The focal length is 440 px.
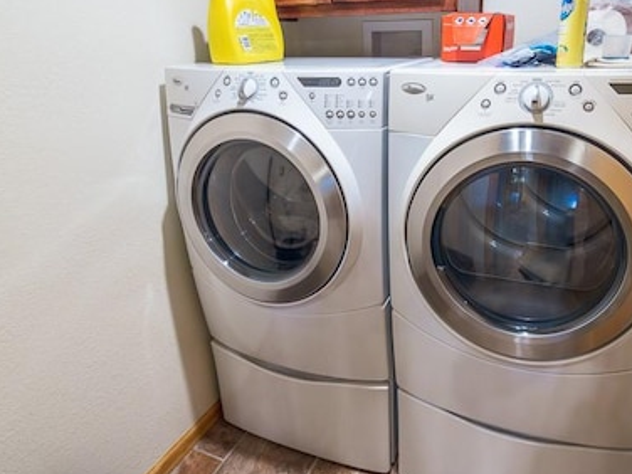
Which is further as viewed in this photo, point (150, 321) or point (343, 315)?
point (150, 321)

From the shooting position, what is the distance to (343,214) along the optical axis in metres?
1.08

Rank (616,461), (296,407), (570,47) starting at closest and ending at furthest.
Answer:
(570,47) < (616,461) < (296,407)

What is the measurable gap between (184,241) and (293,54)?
0.90m

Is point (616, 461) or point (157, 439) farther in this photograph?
point (157, 439)

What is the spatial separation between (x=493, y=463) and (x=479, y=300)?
487 mm

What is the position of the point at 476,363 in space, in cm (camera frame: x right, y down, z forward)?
(41, 31, 107)

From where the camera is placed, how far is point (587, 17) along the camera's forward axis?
84 centimetres

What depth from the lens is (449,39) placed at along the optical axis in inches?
43.3

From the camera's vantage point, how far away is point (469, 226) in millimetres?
994

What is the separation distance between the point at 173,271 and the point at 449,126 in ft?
3.26

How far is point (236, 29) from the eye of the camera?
1.24 metres

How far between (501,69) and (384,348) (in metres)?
0.80

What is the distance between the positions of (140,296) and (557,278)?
3.75 feet

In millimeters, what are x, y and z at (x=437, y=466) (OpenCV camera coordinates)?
(368, 665, 1304)

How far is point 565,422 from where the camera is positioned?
3.35 ft

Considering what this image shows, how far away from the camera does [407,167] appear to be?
3.22ft

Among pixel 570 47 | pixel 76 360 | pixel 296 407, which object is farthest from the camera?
pixel 296 407

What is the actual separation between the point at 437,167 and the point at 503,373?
54cm

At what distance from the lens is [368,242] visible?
43.6 inches

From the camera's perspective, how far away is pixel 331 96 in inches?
40.2

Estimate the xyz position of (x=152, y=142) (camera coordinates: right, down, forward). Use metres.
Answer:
(-0.45, -0.28, 1.34)

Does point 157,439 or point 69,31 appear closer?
point 69,31
